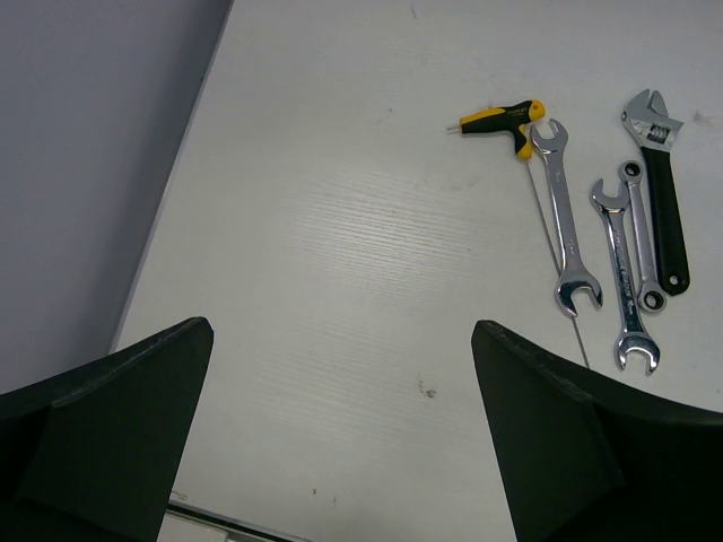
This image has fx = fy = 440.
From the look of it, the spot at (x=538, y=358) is 10.5 centimetres from the camera.
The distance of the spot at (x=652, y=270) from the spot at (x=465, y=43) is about 27.6 centimetres.
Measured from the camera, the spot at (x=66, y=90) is 34.8 centimetres away.
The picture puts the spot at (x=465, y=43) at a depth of 43.5 centimetres.
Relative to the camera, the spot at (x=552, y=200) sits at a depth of 39.4 centimetres.
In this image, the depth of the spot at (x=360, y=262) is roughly 39.8 centimetres.
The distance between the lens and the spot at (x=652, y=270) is 37.3 centimetres.
